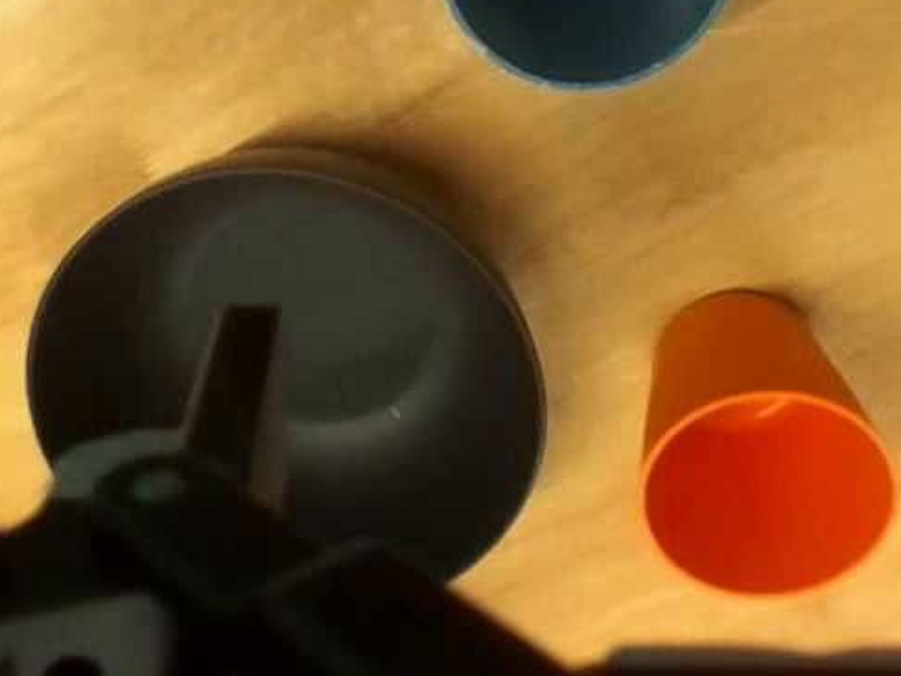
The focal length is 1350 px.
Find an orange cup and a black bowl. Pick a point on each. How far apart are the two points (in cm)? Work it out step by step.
Orange cup: pixel (765, 468), depth ≈ 47.1 cm
Black bowl: pixel (282, 229), depth ≈ 48.1 cm
Offset in the image plane ≈ 18.8 cm
Depth offset = 48.1 - 47.1 = 1.0 cm
Straight-line distance = sqrt(offset in the image plane^2 + depth offset^2) = sqrt(18.8^2 + 1.0^2) = 18.8 cm
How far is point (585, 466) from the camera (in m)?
0.513
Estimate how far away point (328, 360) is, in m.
0.501
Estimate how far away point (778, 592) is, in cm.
42.6
